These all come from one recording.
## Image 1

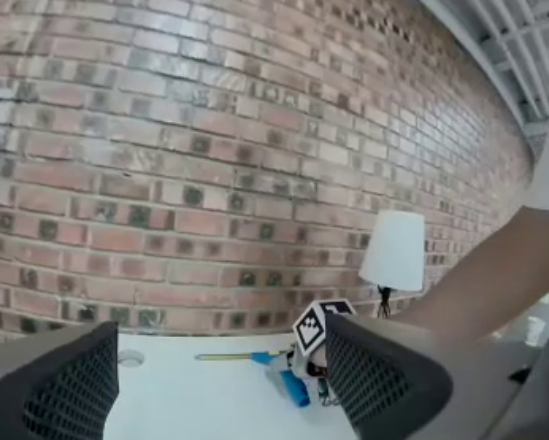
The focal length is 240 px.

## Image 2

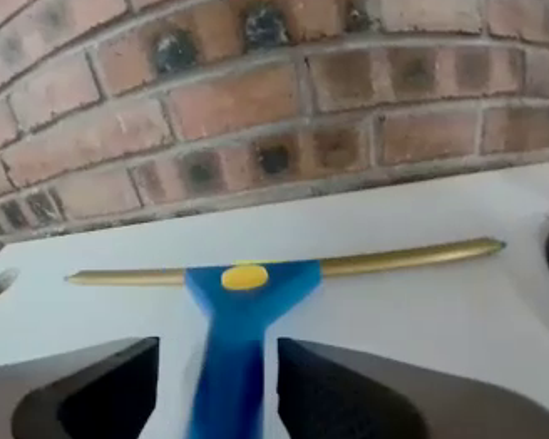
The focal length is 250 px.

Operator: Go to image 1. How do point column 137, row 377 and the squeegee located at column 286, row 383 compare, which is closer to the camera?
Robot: point column 137, row 377
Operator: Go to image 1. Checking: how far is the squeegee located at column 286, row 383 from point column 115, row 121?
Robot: 65.9 centimeters
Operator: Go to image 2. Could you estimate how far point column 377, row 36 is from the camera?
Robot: 19.0 centimeters
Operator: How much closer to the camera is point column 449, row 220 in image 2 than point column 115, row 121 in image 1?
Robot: 21.6 centimeters
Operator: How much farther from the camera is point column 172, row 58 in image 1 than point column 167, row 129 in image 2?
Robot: 24.3 centimeters
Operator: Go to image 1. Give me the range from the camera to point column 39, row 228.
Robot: 36.5 centimeters
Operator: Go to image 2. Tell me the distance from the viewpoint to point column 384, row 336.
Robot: 14.6 centimeters
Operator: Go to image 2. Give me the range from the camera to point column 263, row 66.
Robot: 20.0 centimeters
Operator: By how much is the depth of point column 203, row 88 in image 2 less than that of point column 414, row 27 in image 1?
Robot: 77.2 centimeters
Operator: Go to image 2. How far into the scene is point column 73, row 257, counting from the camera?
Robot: 21.6 centimeters
